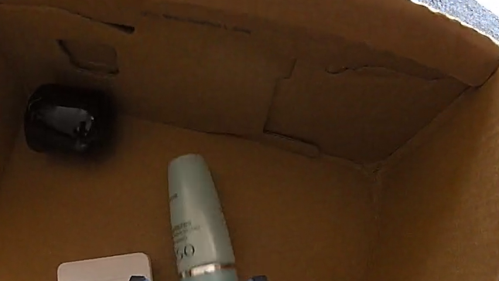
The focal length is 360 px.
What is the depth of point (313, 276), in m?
0.172
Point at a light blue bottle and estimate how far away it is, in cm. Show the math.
Location: (198, 224)
Opposite edges: (175, 253), (231, 243)
Apparent size = √((231 − 175)² + (253 − 243)²) = 57 px
True size ≈ 2.5 cm
Depth = focal length × true size ÷ apparent size = 360 × 2.5 ÷ 57 = 15.8 cm
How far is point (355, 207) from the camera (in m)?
0.180
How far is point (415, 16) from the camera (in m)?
0.084
